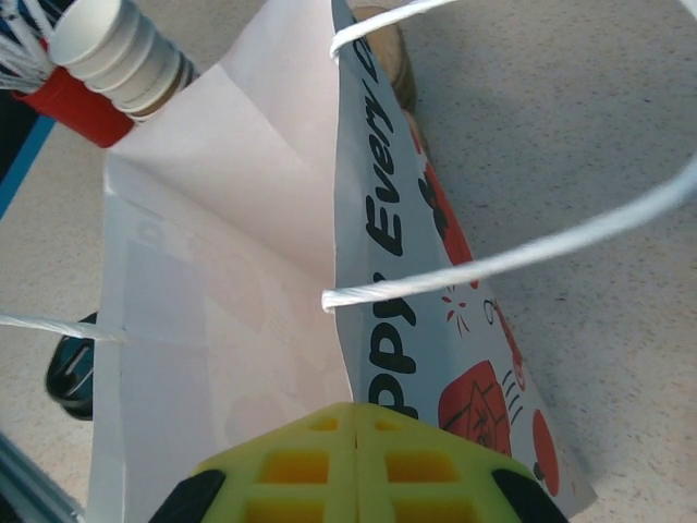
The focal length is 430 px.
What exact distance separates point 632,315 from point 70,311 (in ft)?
1.996

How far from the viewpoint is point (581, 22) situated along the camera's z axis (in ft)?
1.304

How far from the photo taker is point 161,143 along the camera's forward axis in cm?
17.3

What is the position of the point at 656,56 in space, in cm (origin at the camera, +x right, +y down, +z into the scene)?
(26.2, -17.9, 36.1)

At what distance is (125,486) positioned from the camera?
13.1 cm

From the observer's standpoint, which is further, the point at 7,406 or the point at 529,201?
the point at 7,406

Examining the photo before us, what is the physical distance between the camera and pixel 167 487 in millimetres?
139

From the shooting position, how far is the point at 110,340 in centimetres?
14.7

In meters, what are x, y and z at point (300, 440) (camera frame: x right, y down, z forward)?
(-0.009, 0.030, 0.073)

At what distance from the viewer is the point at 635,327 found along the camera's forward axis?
306 mm

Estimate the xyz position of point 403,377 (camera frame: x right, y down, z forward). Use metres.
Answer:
(0.014, 0.030, 0.114)

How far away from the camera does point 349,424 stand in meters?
0.078

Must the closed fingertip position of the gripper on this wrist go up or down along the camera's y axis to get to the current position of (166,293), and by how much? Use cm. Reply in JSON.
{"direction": "up", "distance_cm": 2.3}

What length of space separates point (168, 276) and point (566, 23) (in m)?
0.432

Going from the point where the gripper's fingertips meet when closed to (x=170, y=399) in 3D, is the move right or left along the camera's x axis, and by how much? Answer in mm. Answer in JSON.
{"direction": "left", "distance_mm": 67}

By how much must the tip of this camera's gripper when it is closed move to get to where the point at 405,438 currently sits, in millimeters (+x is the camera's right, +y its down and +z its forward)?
(8, -5, -20)

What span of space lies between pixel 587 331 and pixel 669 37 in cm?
26.7

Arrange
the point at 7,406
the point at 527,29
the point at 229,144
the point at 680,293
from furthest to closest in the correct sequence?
the point at 7,406
the point at 527,29
the point at 680,293
the point at 229,144

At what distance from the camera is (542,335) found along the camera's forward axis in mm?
328

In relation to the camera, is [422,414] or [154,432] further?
[154,432]

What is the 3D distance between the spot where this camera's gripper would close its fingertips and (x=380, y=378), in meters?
0.016

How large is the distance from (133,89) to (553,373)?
17.40 inches

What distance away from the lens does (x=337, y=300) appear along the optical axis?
0.100 m

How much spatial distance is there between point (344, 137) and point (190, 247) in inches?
3.93

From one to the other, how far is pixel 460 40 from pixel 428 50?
0.109 feet

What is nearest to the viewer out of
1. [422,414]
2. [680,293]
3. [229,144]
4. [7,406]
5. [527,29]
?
[422,414]

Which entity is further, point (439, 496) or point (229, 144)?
point (229, 144)
